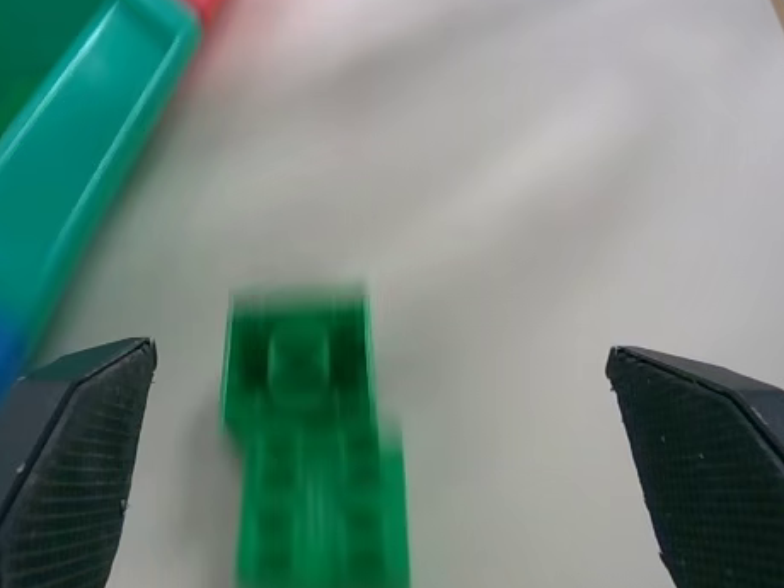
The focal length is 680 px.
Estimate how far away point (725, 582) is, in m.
0.07
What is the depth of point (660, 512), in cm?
8.9
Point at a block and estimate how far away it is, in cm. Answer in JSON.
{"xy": [312, 459], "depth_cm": 14.3}
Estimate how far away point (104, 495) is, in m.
0.08
